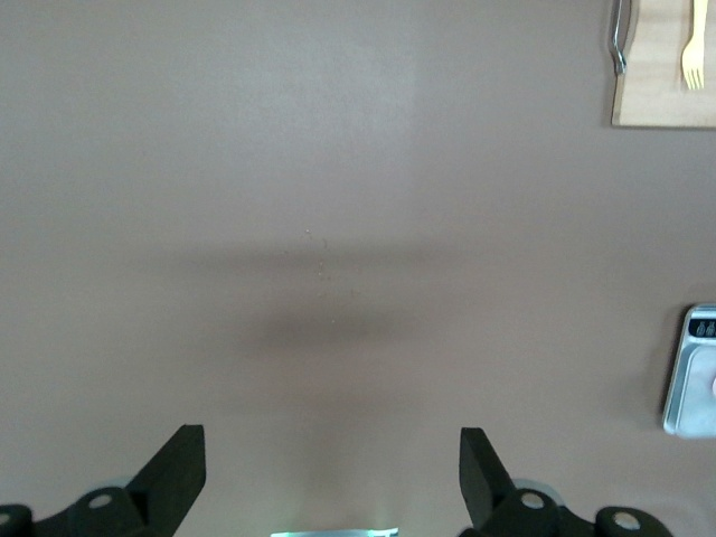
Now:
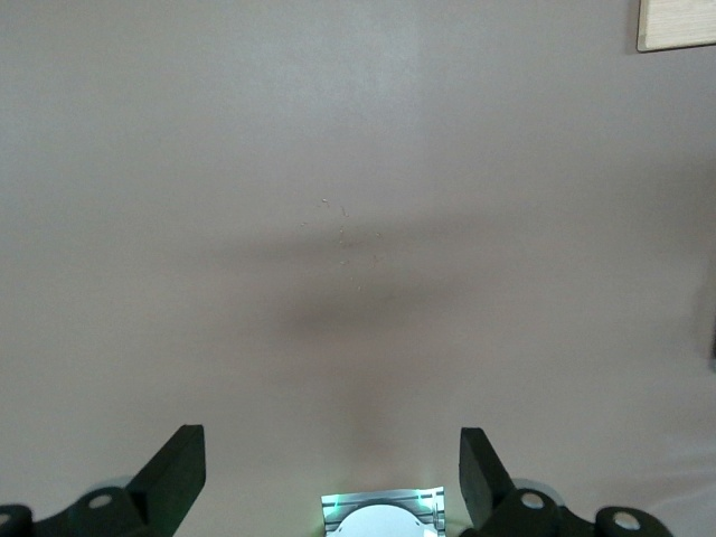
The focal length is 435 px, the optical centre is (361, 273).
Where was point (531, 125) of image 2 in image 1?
[513, 181]
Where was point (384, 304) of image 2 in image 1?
[356, 340]
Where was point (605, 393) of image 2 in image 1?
[561, 442]
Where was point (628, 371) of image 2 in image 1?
[583, 422]
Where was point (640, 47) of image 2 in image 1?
[614, 123]
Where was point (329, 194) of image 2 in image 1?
[313, 225]
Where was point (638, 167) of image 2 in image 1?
[606, 230]
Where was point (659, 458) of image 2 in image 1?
hidden
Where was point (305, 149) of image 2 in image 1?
[294, 179]
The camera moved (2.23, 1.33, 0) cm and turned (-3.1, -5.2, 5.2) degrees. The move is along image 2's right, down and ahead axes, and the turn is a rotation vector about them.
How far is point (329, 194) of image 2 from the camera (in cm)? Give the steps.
Match in image 1: (313, 225)
Lens distortion: small
With the camera's turn undone = (313, 225) rotated by (3.1, 5.2, -5.2) degrees = (347, 204)
Shift in x = 347 - 329 = 18 px
Pixels from centre = 347 - 361 = -14 px
Depth = (focal length · move right - pixels from centre · move ahead) / shift = (435 · 2.23 - (-14) · 0) / 18 = (970.05 - 0) / 18 = 970.05 / 18 = 53.9 cm
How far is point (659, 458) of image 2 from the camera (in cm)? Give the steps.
Match in image 1: hidden, so can't triangulate
Estimated depth ≈ 67.2 cm
